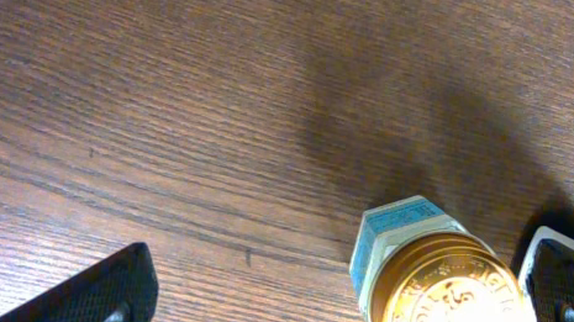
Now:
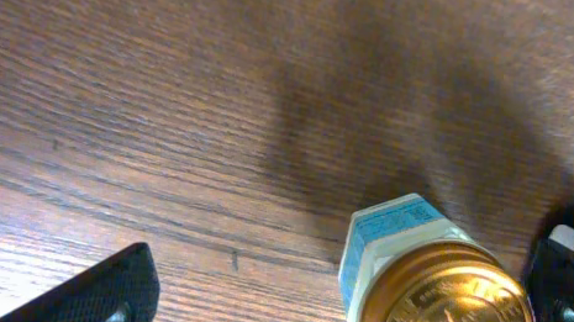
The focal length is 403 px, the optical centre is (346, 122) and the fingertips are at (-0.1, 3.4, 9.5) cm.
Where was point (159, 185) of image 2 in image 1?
[181, 189]
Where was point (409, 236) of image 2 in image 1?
[414, 228]
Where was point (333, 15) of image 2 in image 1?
[337, 38]
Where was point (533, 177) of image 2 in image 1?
[519, 183]
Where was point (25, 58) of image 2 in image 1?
[67, 77]
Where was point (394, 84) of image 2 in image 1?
[391, 99]
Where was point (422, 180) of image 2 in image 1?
[417, 186]
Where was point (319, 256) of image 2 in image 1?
[324, 255]
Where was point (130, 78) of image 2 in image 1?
[157, 94]
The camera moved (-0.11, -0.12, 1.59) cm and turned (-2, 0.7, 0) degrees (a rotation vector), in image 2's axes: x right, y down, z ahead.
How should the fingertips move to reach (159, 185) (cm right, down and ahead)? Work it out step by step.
Same point in image 1: (181, 189)
Lens distortion: small
Without the rotation = (181, 189) rotated by (2, -0.7, 0) degrees = (176, 175)
Shift in x = 176 - 159 = 17 px
Pixels from centre = 176 - 346 = -170 px
Depth = (focal length × move right - pixels from centre × move ahead) / shift = (403 × (-0.11) - (-170) × 1.59) / 17 = (-44.33 - (-270.3)) / 17 = 225.97 / 17 = 13.3 cm
Right of the camera = (x - centre x) × depth / focal length = (159 - 346) × 13.3 / 403 = -6.2 cm
Down from the camera = (y - centre y) × depth / focal length = (185 - 122) × 13.3 / 403 = 2.1 cm
Offset = (right, down, depth) - fingertips = (-6.2, 2.1, 13.3) - (-0.1, 3.4, 9.5) = (-6.1, -1.3, 3.8) cm
Between the fingers? no
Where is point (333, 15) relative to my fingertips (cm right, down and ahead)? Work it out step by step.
Same point in image 1: (337, 38)
Lens distortion: small
Without the rotation = (337, 38) rotated by (2, -0.7, 0) degrees = (332, 23)
Shift in y = 23 - 15 = 8 px, too small to triangulate
Depth ≈ 13.1 cm
Right of the camera = (x - centre x) × depth / focal length = (333 - 346) × 13.1 / 403 = -0.4 cm
Down from the camera = (y - centre y) × depth / focal length = (15 - 122) × 13.1 / 403 = -3.5 cm
Offset = (right, down, depth) - fingertips = (-0.4, -3.5, 13.1) - (-0.1, 3.4, 9.5) = (-0.3, -6.9, 3.6) cm
Between the fingers? no
